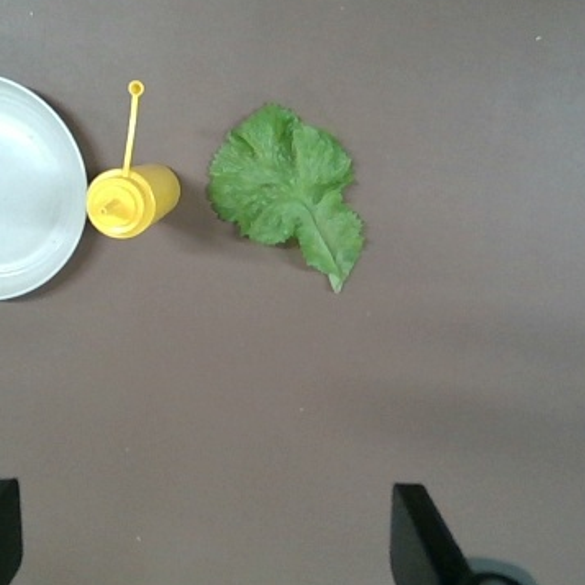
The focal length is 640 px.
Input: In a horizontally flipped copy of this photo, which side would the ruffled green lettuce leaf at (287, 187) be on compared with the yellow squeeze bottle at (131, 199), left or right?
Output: Left
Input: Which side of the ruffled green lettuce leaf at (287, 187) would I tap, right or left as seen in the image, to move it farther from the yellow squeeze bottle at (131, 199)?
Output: Left
